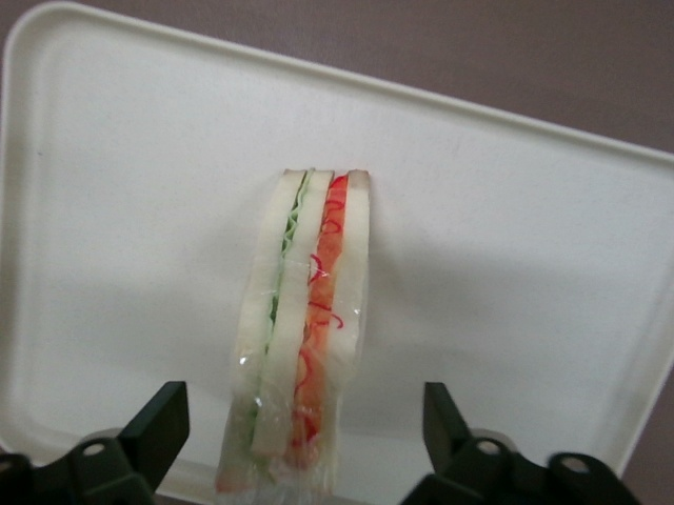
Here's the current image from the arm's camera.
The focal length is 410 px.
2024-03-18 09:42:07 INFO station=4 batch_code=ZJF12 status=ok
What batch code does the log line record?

ZJF12

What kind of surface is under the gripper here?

It is a pale, shallow tray with a raised rim, resting on a brownish surface.

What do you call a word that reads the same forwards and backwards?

A palindrome

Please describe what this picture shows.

A wrapped sandwich with green and red fillings lies on a pale tray, with two black gripper fingers reaching in from the bottom edge.

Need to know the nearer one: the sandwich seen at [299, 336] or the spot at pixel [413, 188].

The sandwich seen at [299, 336].

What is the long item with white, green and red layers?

It is a sandwich in clear plastic wrap.

